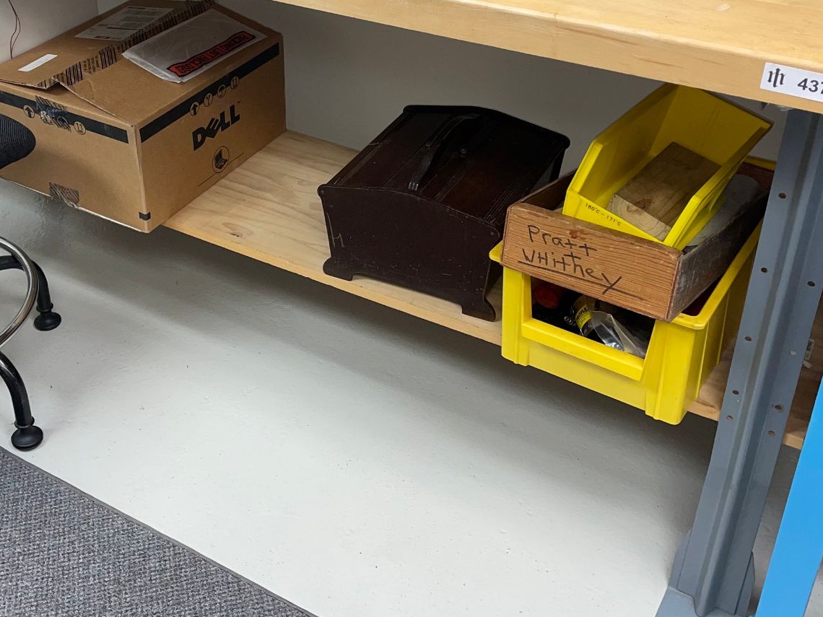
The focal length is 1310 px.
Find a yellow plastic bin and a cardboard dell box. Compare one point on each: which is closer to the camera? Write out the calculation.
Yellow plastic bin: at (625, 369), depth ≈ 192.5 cm
Cardboard dell box: at (138, 109), depth ≈ 233.8 cm
Depths: 192.5 < 233.8
Closer: yellow plastic bin
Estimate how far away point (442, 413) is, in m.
2.393
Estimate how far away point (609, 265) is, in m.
1.847
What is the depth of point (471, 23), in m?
1.709
